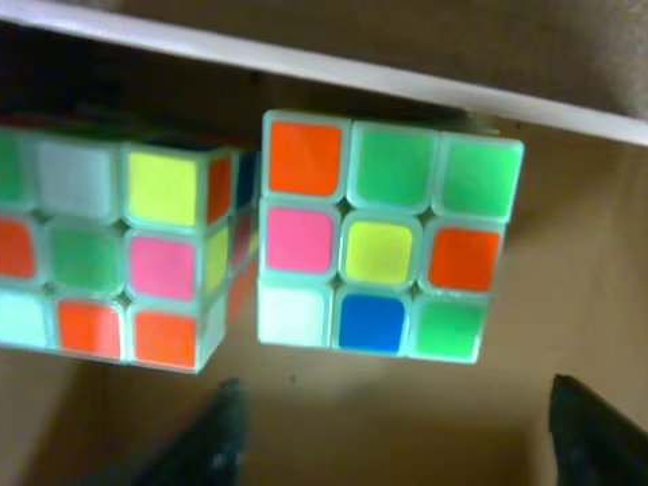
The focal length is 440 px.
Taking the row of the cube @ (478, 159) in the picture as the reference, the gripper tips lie below it.
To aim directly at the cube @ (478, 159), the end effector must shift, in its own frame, up.
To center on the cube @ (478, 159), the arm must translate right.
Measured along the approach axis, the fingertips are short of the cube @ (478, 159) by 0.023 meters.
